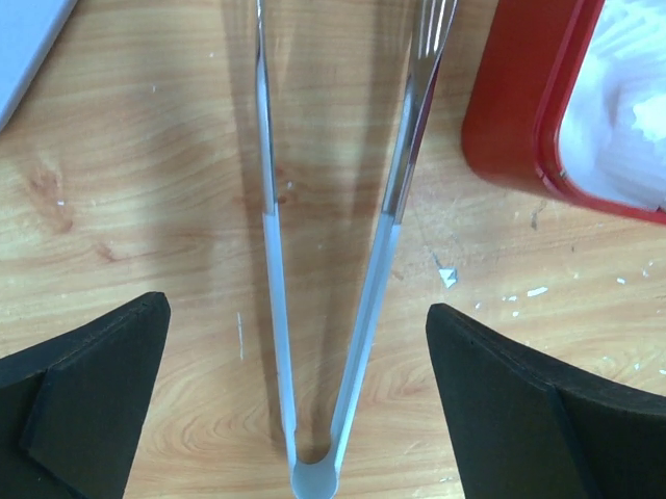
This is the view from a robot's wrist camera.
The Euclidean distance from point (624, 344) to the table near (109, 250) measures 24cm.
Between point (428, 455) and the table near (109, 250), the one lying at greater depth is point (428, 455).
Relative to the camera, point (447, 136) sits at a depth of 18cm.
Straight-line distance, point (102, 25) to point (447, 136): 14cm.
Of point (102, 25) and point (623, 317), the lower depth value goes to point (102, 25).
